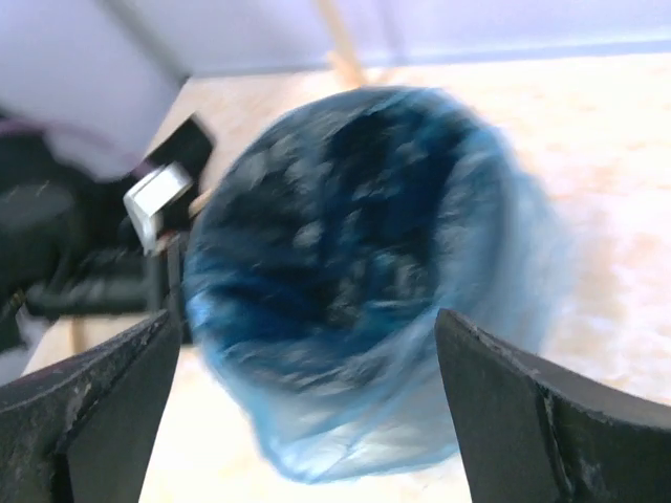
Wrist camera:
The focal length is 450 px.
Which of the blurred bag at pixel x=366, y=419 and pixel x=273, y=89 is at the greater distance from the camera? pixel x=273, y=89
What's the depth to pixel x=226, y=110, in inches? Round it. about 32 in
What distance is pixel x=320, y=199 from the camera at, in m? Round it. about 0.36 m
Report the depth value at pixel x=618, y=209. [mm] about 484 mm
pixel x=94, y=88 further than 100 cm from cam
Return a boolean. false
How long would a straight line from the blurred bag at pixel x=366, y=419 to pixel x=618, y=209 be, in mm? about 395 mm
